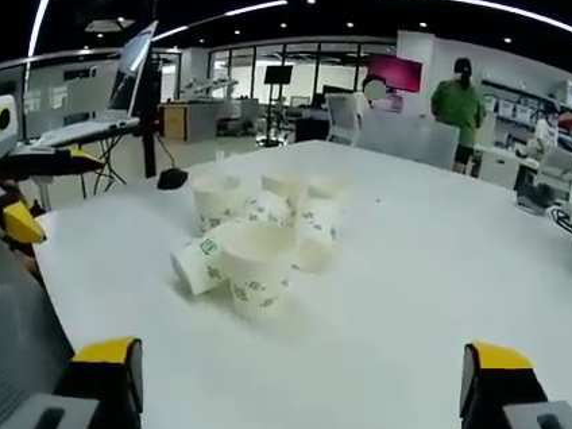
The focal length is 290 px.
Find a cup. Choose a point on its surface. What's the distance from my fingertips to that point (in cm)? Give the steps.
Where the fingertips would meet: at (324, 325), depth: about 12.8 cm
Cup: at (259, 251), depth: about 24.9 cm
Ahead = object depth - fingertip depth = 24.9 - 12.8 = 12.1 cm
Right of the fingertips: about -4.7 cm
Down from the fingertips: about -1.8 cm
Distance = sqrt(ahead^2 + right^2 + down^2) = sqrt(12.1^2 + (-4.7)^2 + (-1.8)^2) = 13.1 cm
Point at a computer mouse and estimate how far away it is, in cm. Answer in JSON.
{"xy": [172, 178], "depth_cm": 61.5}
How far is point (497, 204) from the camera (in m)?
0.72
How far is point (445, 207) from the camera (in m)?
0.64
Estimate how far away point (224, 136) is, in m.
5.36
